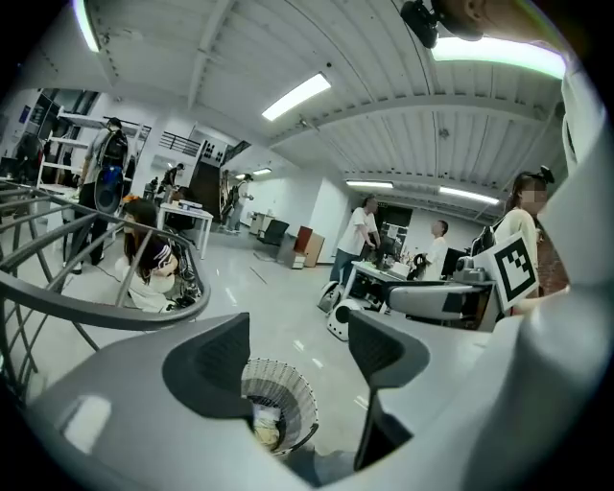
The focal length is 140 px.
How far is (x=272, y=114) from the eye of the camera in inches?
66.75

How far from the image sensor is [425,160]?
2.04 metres

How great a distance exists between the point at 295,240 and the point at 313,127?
2520 millimetres

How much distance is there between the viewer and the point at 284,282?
2.43 meters

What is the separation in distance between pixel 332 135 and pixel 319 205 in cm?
174.8

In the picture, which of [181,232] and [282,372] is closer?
[282,372]

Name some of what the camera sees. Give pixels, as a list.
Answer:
- basket (283, 398)

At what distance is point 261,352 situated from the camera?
3.031 feet

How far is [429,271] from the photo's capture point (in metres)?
1.45

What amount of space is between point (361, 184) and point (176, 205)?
12.725 ft

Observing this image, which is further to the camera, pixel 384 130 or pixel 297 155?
pixel 297 155

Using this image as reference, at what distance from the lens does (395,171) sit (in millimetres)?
2873

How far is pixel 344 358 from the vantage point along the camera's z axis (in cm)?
105.8

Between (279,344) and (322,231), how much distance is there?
339.8cm

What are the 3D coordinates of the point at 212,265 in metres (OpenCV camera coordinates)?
(-1.463, 0.371, 2.130)

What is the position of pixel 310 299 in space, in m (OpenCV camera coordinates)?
(0.120, 0.852, 2.062)

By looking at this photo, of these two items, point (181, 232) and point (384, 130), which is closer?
point (384, 130)

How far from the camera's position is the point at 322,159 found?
141.86 inches
